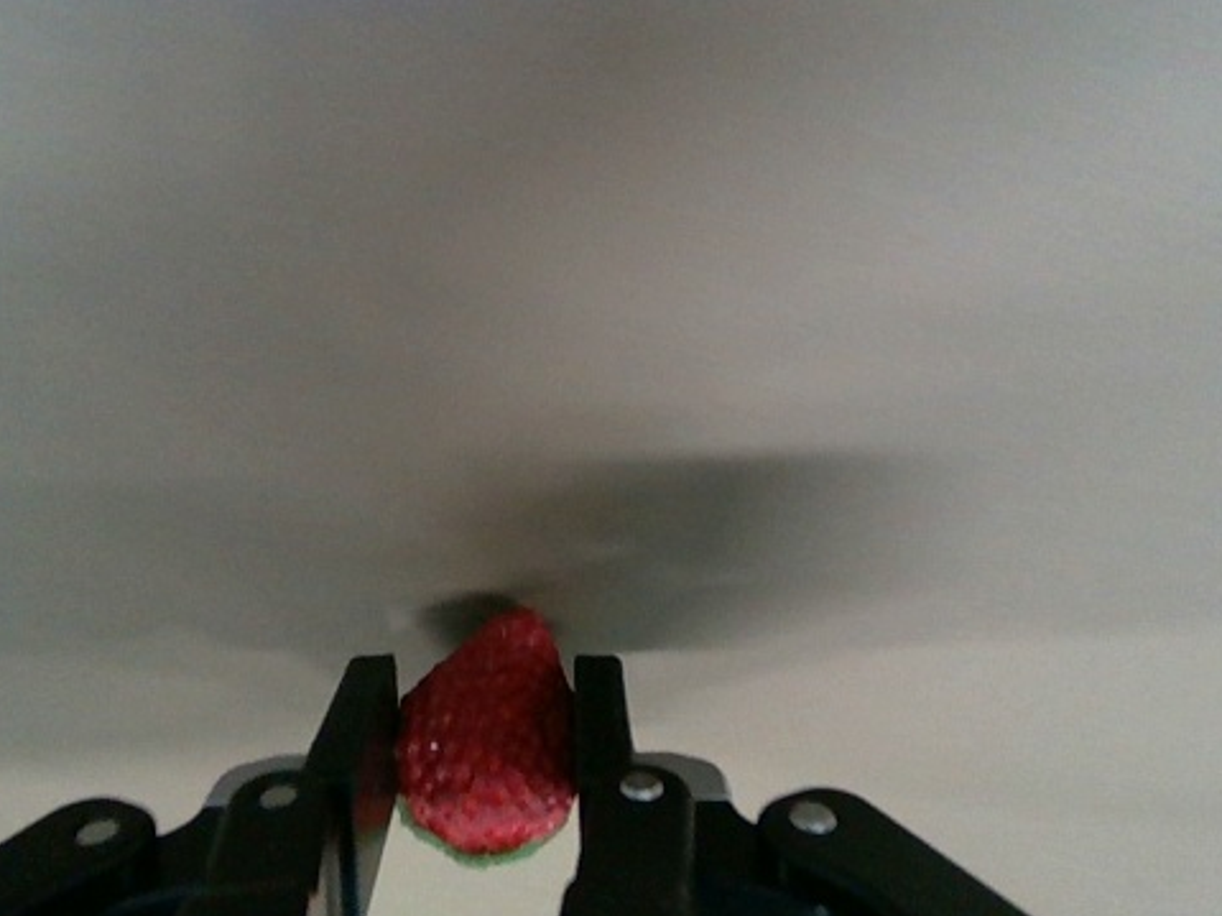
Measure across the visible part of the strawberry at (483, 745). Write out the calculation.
Physical span ≈ 3.3 cm
Edge pixels: (477, 631), (490, 860)
Span in the image = √((490 − 477)² + (860 − 631)²) = 229 px
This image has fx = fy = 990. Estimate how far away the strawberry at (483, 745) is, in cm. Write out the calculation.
Distance from the camera = focal length × physical span ÷ span in the image = 990 × 3.3 ÷ 229 = 14.3 cm
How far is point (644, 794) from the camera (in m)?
0.115
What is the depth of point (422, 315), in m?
0.128
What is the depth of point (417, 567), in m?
0.157
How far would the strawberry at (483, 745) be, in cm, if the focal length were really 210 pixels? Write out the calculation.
Distance from the camera = focal length × physical span ÷ span in the image = 210 × 3.3 ÷ 229 = 3.0 cm
